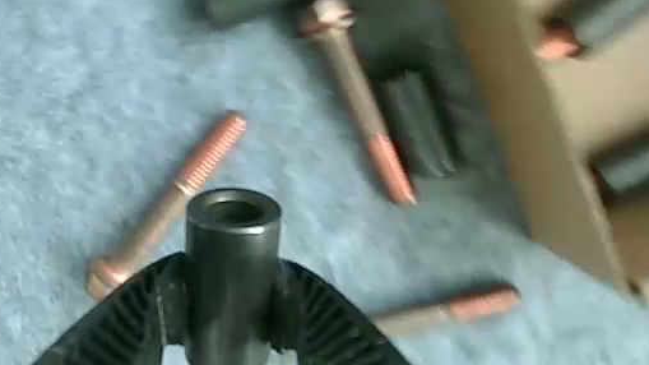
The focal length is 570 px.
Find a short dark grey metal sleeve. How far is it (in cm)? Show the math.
Location: (218, 326)
Edges: (187, 282), (272, 286)
Size in pixels = sqrt((272 - 187)^2 + (286 - 282)^2) = 85 px
Actual size: about 1.6 cm
Distance from the camera = focal length * actual size / size in pixels = 570 * 1.6 / 85 = 10.7 cm
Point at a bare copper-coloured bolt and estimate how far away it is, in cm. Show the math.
Location: (109, 272)
Edges: (91, 293), (245, 122)
Size in pixels = sqrt((245 - 91)^2 + (293 - 122)^2) = 230 px
Actual size: about 7.4 cm
Distance from the camera = focal length * actual size / size in pixels = 570 * 7.4 / 230 = 18.3 cm
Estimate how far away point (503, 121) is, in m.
0.185
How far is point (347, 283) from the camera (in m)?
0.206
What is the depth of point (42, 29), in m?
0.179
